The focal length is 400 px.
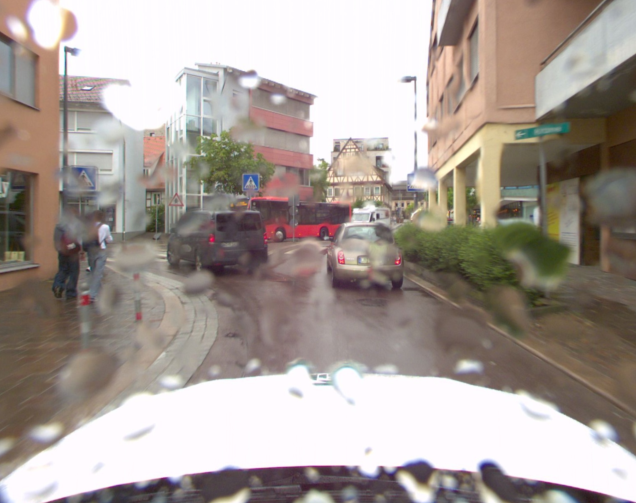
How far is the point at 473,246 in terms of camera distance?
7157 millimetres

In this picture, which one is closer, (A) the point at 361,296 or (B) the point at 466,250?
(B) the point at 466,250

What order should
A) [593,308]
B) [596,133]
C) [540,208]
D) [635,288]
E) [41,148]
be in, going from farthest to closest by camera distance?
[540,208] → [41,148] → [596,133] → [635,288] → [593,308]

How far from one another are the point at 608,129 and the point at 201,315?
949cm

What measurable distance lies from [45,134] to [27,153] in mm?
900

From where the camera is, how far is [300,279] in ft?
35.3

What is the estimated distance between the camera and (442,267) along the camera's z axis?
29.6 ft

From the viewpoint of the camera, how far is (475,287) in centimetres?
785

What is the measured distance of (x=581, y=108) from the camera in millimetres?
8216

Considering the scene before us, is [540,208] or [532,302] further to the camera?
[540,208]

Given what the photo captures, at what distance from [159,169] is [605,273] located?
134 ft

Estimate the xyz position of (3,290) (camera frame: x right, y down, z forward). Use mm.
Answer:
(-6802, 815, 8829)

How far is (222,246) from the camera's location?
11156mm

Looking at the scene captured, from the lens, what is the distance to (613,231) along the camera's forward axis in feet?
28.1

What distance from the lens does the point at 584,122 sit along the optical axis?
8983mm

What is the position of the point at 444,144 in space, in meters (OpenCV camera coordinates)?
(4.88, -4.09, 15.17)

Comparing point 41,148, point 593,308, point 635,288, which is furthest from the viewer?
point 41,148

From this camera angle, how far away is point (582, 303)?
625cm

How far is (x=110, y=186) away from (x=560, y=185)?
42.0 ft

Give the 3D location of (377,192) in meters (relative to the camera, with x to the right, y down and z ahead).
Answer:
(8.69, -8.70, 58.30)

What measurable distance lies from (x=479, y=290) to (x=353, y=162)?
53.2 meters

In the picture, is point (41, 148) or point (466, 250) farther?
point (41, 148)

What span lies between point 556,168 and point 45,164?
14004 millimetres
